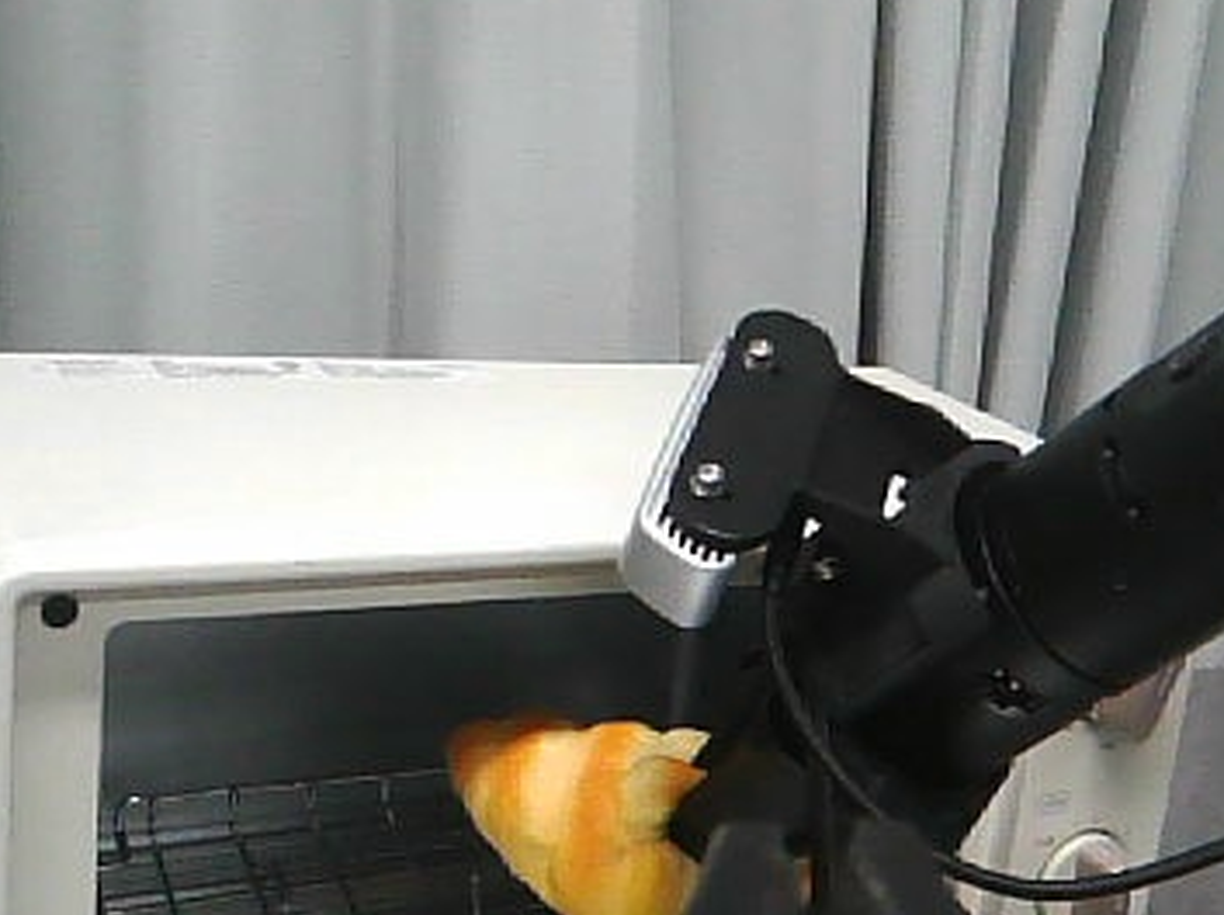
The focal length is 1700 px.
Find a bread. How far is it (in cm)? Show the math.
Location: (570, 805)
Endpoints: (564, 914), (577, 730)
Apparent size = √((577 − 564)² + (914 − 730)²) = 184 px
Real size ≈ 5.2 cm
Depth = focal length × real size ÷ apparent size = 1700 × 5.2 ÷ 184 = 48.0 cm
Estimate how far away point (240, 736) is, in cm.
56.2
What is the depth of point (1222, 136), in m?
0.91
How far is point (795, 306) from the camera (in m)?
0.82
